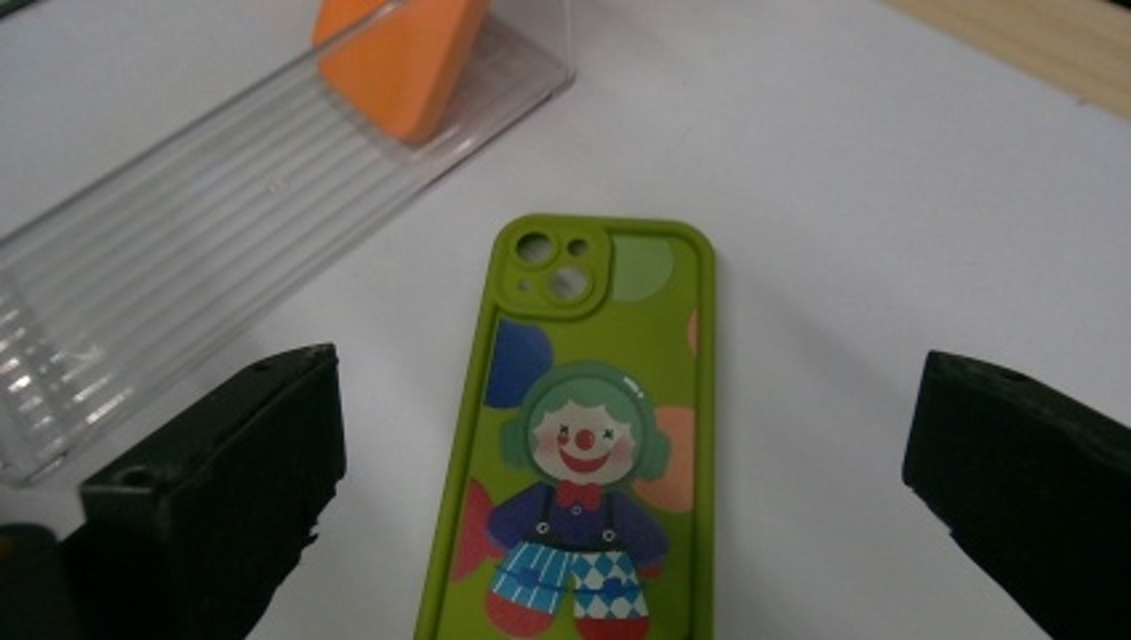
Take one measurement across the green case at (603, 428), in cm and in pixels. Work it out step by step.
True size ~ 7.3 cm
Opposite edges: (459, 426), (709, 431)
Size in the image = sqrt((709 - 459)**2 + (431 - 426)**2) = 250 px
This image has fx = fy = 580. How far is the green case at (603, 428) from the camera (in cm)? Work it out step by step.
Depth = focal length * true size / size in the image = 580 * 7.3 / 250 = 16.9 cm
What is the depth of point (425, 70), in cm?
22.6
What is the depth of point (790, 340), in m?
0.188
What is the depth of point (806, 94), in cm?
23.4
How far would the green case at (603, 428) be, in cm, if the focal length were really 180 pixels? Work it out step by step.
Depth = focal length * true size / size in the image = 180 * 7.3 / 250 = 5.3 cm
